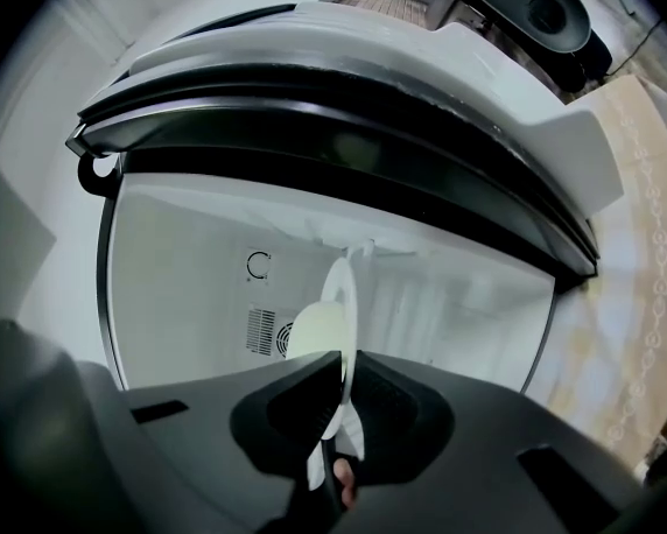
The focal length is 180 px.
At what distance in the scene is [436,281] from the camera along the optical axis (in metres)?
0.294

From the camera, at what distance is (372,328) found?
307 mm

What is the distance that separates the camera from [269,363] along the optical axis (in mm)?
301

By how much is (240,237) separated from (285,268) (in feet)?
0.300

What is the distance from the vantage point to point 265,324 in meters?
0.295

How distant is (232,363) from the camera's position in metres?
0.298

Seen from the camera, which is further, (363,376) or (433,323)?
(433,323)

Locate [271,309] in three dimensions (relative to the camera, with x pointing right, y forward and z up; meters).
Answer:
(-0.108, 0.293, -0.073)

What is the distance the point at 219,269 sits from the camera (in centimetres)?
27.9

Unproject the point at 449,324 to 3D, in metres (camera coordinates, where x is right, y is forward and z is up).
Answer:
(0.197, 0.259, -0.100)

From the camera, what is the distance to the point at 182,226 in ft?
0.866

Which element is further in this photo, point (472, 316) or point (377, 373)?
point (472, 316)

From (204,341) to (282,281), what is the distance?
203 mm

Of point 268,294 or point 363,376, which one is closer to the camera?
point 363,376

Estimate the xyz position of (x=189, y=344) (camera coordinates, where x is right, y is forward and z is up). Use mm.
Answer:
(-290, 285, -154)

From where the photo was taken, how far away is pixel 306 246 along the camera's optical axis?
284 mm

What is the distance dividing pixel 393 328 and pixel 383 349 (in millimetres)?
46

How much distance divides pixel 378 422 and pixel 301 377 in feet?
0.156

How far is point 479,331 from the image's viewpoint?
0.195 m

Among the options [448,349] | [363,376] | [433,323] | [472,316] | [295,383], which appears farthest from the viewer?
[433,323]

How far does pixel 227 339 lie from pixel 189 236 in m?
0.200

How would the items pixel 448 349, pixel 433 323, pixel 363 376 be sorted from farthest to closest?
pixel 433 323, pixel 448 349, pixel 363 376

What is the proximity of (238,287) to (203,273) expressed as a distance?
0.232 feet
